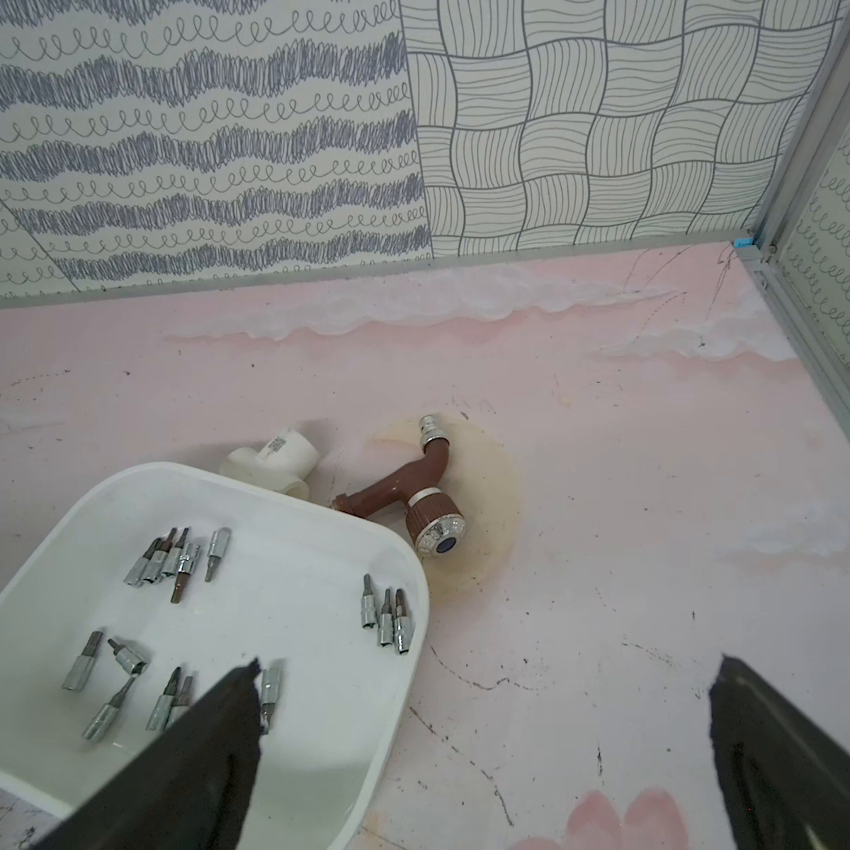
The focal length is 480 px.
Report the distance the brown pipe fitting at 437,523 lies ahead of the fingertips along the gripper's heading.
Options: 19 centimeters | 10 centimeters | 77 centimeters | 39 centimeters
19 centimeters
What's the horizontal offset of the brown pipe fitting at 437,523 from the tool tip in this view?
Options: 3 centimeters to the right | 3 centimeters to the left
3 centimeters to the left
